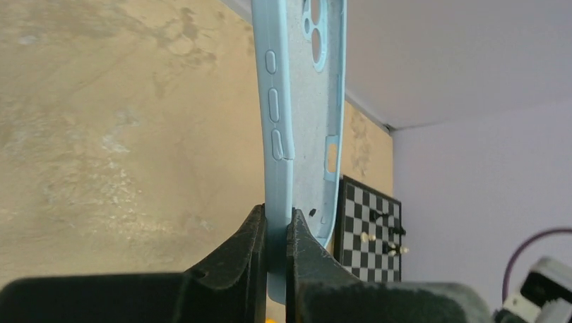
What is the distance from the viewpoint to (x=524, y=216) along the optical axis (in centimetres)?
69.7

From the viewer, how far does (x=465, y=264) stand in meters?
0.748

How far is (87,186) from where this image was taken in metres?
0.329

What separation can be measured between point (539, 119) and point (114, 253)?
3.069 feet

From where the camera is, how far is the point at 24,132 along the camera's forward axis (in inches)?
11.68

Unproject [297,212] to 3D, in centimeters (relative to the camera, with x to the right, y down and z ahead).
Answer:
(0.5, 2.2, 12.9)

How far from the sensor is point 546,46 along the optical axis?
551mm

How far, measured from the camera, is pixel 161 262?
14.74 inches

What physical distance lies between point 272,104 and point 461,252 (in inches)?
32.93

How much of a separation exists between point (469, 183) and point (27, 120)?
0.900 meters

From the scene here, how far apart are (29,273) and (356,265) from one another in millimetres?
557

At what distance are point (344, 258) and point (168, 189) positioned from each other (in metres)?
0.398

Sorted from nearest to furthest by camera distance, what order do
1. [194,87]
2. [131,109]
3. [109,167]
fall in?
[109,167] < [131,109] < [194,87]

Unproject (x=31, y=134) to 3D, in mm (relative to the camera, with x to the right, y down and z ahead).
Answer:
(-248, -26, 300)

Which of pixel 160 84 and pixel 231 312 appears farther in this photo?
pixel 160 84

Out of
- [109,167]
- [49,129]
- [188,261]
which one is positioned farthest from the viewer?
[188,261]

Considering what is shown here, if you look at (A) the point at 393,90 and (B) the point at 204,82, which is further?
(A) the point at 393,90

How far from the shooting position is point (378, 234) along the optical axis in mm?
754

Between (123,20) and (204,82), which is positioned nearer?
(123,20)

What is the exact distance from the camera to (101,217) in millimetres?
334

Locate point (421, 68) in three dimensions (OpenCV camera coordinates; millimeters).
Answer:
(301, -207, 661)

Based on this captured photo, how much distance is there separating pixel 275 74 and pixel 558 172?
0.860m

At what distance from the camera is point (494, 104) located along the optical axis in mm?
764
